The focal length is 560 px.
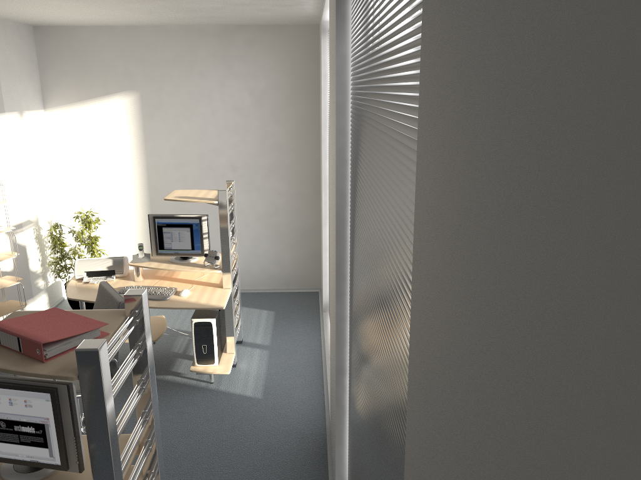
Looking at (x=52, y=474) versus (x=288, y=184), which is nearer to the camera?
(x=52, y=474)

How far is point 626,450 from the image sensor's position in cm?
22

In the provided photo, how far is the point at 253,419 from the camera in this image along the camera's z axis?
4064 millimetres

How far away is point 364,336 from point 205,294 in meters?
2.70

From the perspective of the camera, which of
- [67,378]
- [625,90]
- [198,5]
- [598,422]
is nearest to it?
[625,90]

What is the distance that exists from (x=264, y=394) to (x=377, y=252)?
122 inches

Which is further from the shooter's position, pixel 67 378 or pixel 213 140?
pixel 213 140

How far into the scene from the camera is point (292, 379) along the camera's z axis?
4.62 meters

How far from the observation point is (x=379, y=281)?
5.15 ft

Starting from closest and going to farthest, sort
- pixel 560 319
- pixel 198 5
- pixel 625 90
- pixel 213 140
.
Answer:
1. pixel 625 90
2. pixel 560 319
3. pixel 198 5
4. pixel 213 140

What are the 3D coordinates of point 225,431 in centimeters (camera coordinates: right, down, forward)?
(-67, 136, 392)

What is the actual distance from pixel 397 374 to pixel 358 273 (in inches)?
39.9

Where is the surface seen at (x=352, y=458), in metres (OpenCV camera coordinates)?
(0.16, 1.08, 2.74)

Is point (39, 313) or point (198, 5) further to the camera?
point (198, 5)

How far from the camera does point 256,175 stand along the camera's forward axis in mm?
6270

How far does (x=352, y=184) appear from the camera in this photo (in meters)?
2.53

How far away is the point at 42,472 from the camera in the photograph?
2163mm

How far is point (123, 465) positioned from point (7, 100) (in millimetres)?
4534

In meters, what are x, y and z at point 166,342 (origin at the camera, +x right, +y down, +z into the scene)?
(-1.47, 0.98, 5.32)

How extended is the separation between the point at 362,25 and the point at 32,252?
499 centimetres

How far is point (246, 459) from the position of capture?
11.9 ft

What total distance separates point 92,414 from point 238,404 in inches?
102

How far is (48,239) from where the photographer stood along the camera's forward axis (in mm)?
6097
